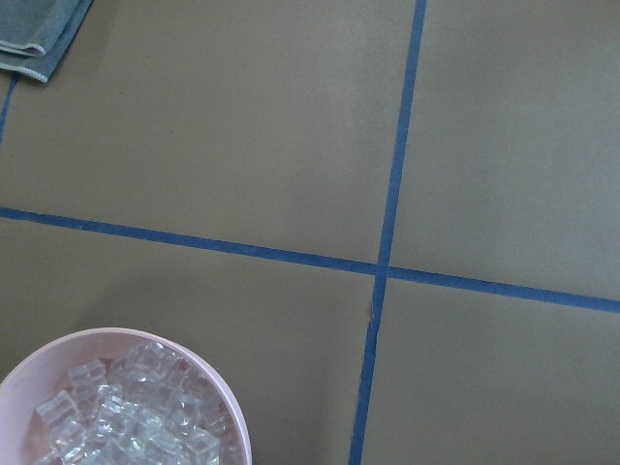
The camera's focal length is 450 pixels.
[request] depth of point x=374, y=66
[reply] 0.431 meters
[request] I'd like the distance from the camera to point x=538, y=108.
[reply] 0.408 meters
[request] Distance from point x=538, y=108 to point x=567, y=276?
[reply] 0.153 meters
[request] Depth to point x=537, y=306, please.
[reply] 0.380 meters
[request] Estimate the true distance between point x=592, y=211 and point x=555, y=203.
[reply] 0.031 meters
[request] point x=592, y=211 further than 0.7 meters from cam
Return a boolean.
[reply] false
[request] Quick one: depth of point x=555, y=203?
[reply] 0.393 meters
